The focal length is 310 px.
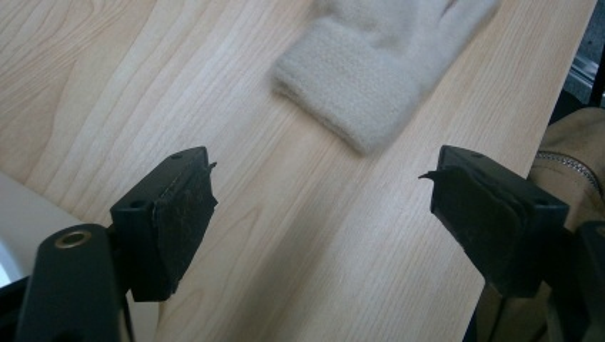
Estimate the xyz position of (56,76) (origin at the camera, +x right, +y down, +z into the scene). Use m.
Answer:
(-0.135, -0.052, 0.169)

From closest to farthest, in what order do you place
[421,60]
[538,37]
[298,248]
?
[298,248] < [421,60] < [538,37]

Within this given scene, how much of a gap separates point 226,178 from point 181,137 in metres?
0.03

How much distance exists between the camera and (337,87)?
16.8 cm

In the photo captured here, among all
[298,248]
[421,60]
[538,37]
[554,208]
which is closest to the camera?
[554,208]

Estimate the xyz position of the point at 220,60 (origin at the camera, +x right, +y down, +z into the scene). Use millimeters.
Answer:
(-48, -65, 182)

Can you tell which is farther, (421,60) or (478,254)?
(421,60)

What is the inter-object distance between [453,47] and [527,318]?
17.5cm

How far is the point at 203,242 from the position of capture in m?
0.15

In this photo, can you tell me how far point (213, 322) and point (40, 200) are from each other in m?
0.10

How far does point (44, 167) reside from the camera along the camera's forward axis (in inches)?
6.10

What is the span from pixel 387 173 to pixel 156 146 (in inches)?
5.01

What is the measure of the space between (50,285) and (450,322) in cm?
16.8

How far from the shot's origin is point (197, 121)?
0.17 m

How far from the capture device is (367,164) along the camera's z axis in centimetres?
17.5

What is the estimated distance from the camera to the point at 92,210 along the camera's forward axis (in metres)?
0.15

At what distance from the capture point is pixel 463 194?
8.4 cm

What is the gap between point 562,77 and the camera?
0.680ft

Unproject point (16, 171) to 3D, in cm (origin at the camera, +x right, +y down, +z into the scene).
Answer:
(-14.2, 0.1, 15.3)

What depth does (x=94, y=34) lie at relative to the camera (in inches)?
7.02

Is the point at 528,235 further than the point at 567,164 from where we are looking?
No

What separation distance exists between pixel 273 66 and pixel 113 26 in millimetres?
97
